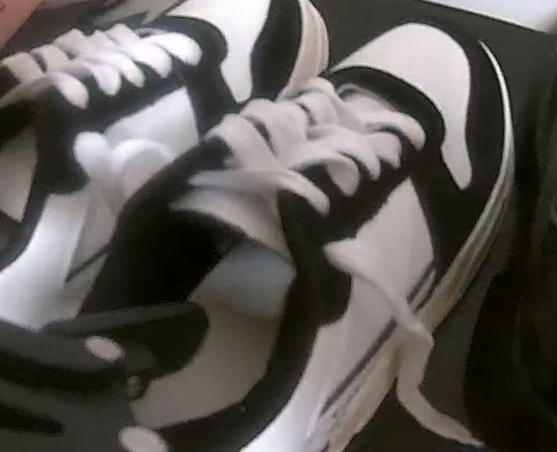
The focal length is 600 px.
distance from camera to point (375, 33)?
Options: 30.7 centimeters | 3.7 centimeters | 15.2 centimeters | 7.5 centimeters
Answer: 30.7 centimeters
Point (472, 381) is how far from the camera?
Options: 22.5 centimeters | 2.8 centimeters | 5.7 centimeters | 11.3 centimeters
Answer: 22.5 centimeters
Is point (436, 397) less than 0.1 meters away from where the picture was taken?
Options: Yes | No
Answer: No
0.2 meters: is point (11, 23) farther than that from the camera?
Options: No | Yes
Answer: Yes
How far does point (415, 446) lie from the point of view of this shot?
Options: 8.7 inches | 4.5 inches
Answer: 8.7 inches
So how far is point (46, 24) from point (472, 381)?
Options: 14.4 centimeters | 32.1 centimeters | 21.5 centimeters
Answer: 32.1 centimeters
